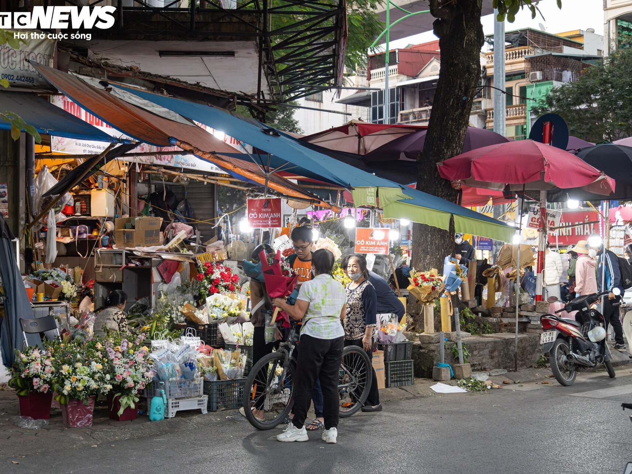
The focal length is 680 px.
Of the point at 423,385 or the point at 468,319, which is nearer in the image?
the point at 423,385

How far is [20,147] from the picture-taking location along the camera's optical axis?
979 cm

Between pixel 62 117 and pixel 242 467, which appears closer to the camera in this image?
pixel 242 467

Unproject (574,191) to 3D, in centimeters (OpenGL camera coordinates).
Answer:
(519, 91, -1362)

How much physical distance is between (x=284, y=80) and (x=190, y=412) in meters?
7.03

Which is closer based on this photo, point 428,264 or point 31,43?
point 31,43

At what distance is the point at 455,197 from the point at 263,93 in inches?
158

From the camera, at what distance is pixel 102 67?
31.9 ft

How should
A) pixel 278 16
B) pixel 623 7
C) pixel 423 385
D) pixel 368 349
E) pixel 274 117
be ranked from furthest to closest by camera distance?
pixel 623 7
pixel 274 117
pixel 278 16
pixel 423 385
pixel 368 349

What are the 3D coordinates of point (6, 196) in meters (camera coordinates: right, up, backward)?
(-4.32, 0.56, -9.57)

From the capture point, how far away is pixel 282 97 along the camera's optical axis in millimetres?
13189

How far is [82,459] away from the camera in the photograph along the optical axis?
576 centimetres

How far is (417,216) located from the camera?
924cm

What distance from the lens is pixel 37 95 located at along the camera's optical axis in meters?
8.63

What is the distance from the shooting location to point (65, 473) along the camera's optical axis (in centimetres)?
536

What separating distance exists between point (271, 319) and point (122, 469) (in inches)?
95.8

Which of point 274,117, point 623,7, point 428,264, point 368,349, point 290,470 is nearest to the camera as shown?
point 290,470

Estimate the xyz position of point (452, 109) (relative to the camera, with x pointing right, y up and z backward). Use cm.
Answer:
(230, 216, -1147)

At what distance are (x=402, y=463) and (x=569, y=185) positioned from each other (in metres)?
6.20

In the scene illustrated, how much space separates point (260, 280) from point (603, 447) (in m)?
3.74

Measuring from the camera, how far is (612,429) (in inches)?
273

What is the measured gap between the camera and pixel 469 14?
1127 centimetres

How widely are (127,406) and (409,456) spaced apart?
9.60 feet
